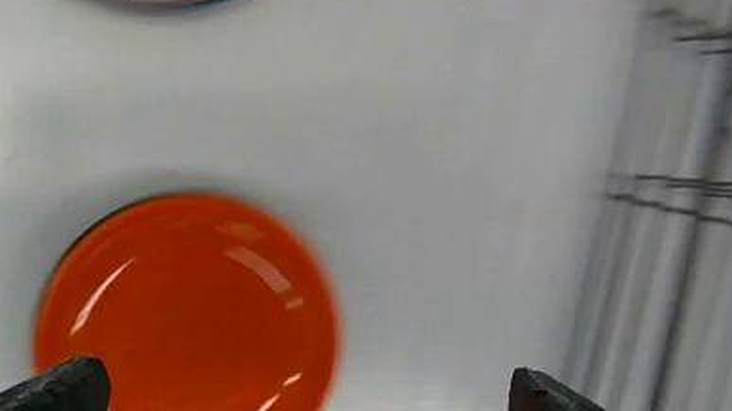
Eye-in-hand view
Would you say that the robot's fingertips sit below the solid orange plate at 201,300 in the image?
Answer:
Yes.
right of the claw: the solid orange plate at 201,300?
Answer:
No.
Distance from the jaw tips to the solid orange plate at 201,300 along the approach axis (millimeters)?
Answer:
153
